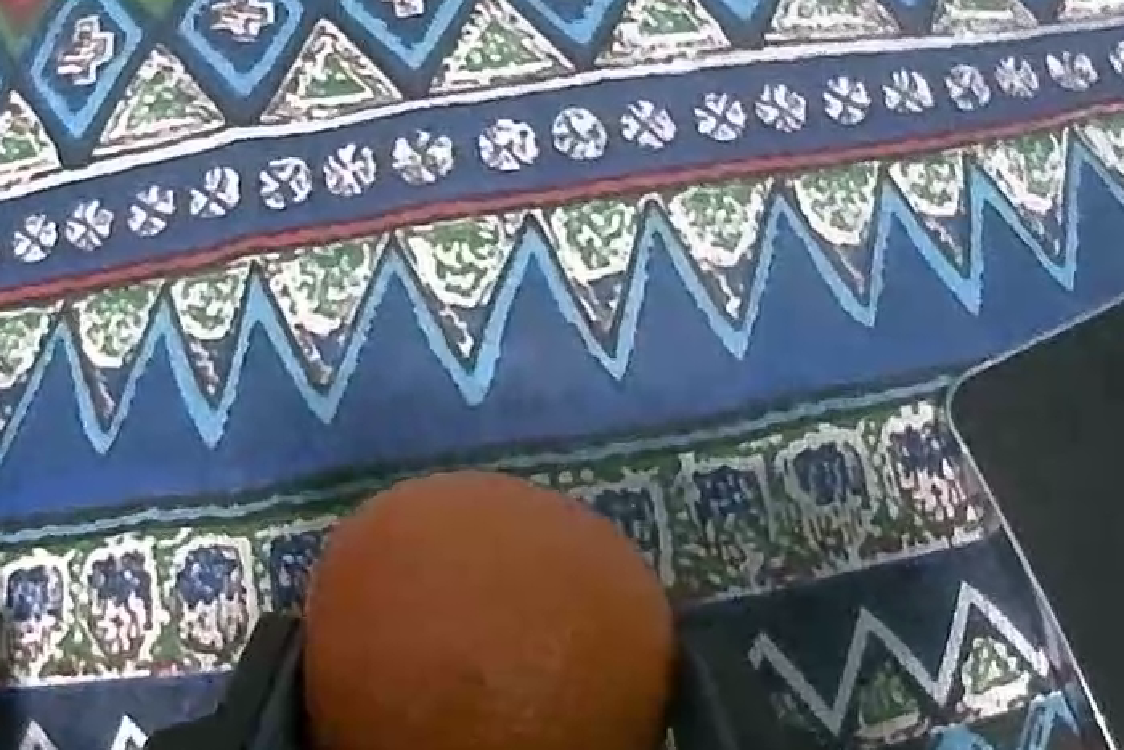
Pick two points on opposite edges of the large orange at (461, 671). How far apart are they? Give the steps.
Physical size: about 3.9 cm
Endpoints: (304, 671), (671, 671)
Size in pixels = 671 - 304 = 367 px
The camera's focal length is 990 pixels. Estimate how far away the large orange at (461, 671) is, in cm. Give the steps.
Distance from the camera = focal length * physical size / size in pixels = 990 * 3.9 / 367 = 10.5 cm
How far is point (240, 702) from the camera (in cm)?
9.4
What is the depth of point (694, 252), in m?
0.178
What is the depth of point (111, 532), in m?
0.168
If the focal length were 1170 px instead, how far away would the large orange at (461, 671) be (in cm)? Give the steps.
Distance from the camera = focal length * physical size / size in pixels = 1170 * 3.9 / 367 = 12.4 cm
